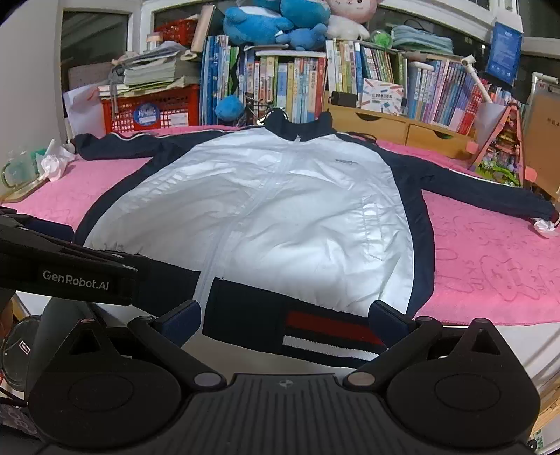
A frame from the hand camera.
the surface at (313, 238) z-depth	234 millimetres
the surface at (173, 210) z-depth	258 millimetres
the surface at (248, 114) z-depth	682 millimetres
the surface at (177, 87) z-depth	569 millimetres
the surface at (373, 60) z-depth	600 millimetres
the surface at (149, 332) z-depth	75 millimetres
